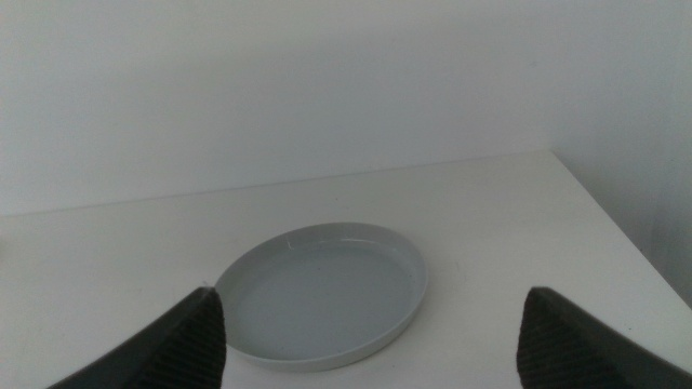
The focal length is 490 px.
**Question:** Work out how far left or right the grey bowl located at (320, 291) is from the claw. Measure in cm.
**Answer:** 3.0 cm to the left

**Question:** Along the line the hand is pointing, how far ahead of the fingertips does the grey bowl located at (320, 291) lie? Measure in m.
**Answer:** ~0.270 m

